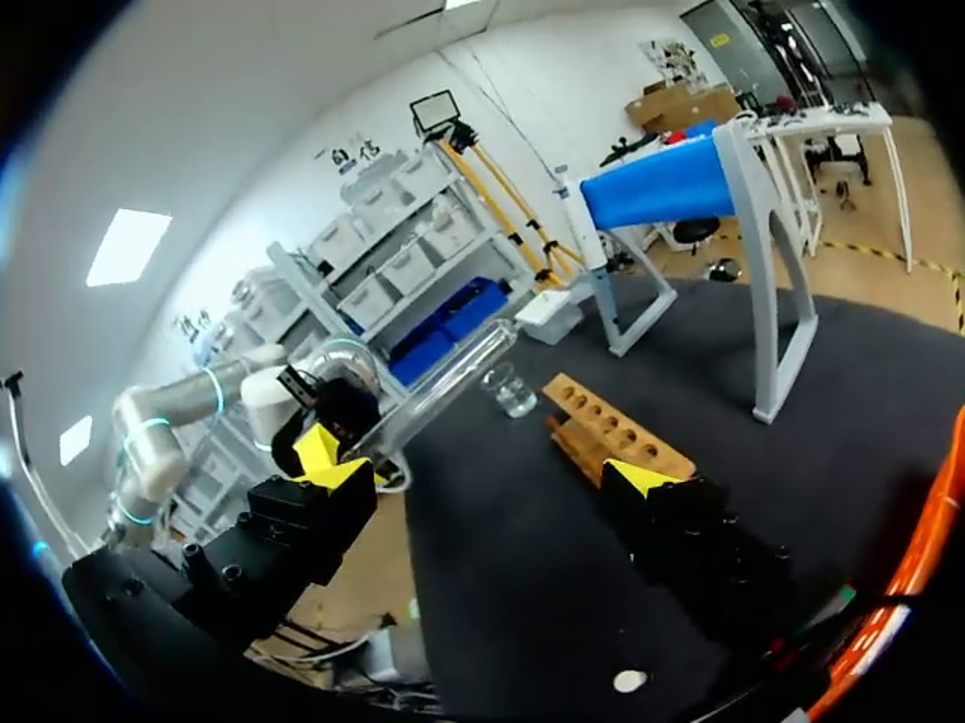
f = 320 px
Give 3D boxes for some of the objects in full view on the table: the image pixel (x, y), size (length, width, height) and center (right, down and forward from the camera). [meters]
- wooden test tube rack: [594, 433], [0.222, 0.070, 0.087], [0.138, 0.100, 0.315] m

